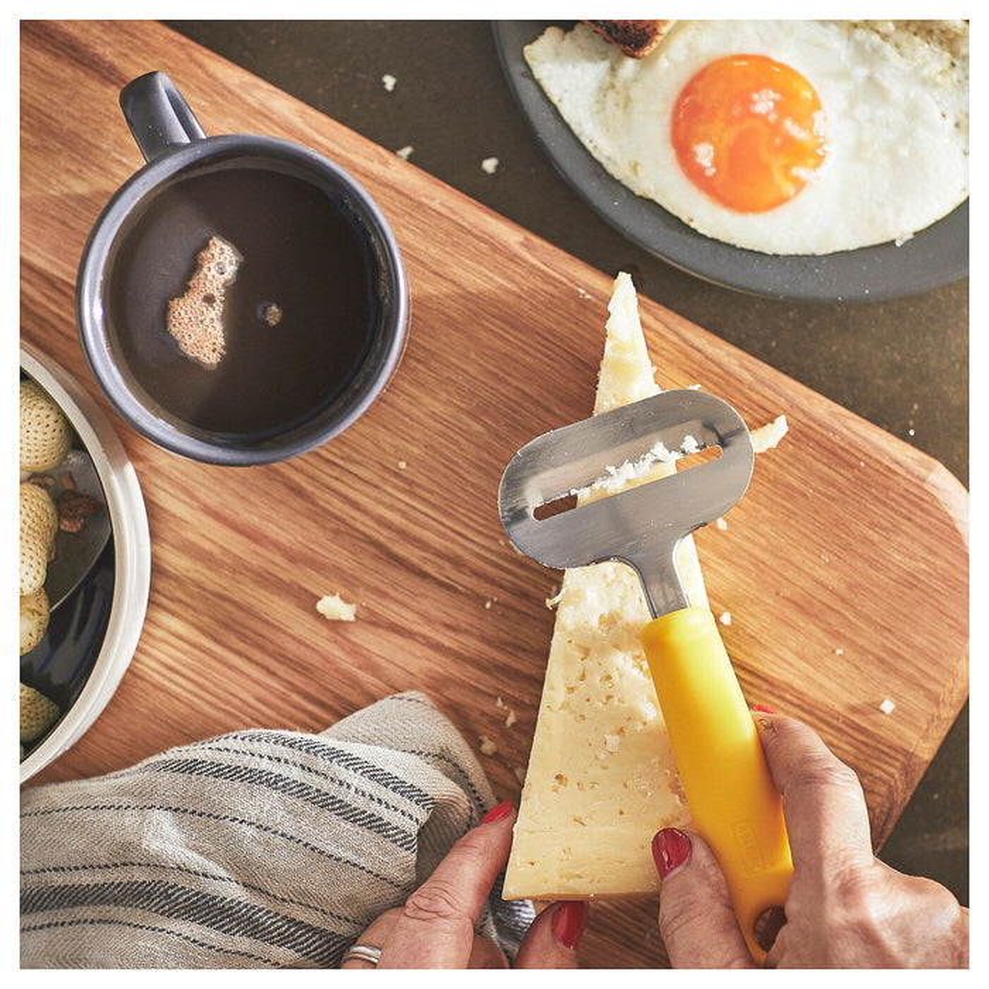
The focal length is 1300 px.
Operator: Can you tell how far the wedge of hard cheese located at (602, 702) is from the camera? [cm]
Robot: 36 cm
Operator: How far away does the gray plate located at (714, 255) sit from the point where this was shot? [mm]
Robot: 385 mm
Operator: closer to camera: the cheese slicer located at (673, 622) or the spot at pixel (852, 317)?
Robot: The cheese slicer located at (673, 622)
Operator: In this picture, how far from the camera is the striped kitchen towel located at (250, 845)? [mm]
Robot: 360 mm
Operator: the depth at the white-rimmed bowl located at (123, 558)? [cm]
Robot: 36 cm
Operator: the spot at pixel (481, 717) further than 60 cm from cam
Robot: No
